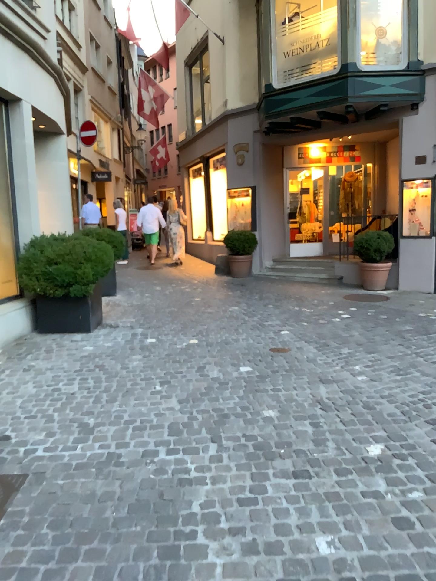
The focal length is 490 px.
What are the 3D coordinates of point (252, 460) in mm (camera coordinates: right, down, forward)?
(187, 946, 2609)

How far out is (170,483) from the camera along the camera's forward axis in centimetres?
241

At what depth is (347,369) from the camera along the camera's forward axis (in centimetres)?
410

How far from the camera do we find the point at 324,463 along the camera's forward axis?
8.46 ft

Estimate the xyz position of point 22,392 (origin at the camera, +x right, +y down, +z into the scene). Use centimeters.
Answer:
(-146, 82, 367)

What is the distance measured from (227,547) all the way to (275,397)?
5.39ft

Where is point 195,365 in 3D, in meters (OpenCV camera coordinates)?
(-0.19, 0.71, 4.27)

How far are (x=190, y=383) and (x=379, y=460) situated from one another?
1.64 m

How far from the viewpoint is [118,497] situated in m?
2.30

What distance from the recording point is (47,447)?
281cm

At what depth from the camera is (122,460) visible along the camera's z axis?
263cm

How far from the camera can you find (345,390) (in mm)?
3650

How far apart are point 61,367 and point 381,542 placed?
3020 mm

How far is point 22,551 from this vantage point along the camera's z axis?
192 centimetres

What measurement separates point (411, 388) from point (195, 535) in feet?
7.52

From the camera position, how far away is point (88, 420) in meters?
3.16
